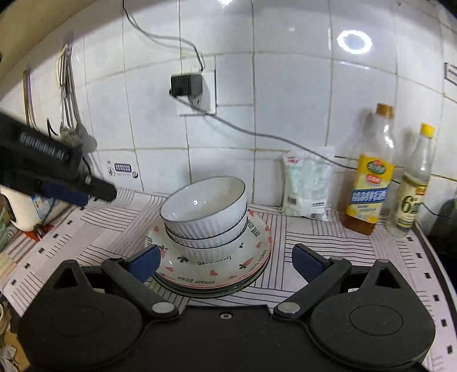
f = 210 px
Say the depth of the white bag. Approximately 39.8 cm.
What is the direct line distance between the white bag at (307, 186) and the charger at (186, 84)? ~29.7 cm
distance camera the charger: Roughly 33.1 cm from the viewpoint.
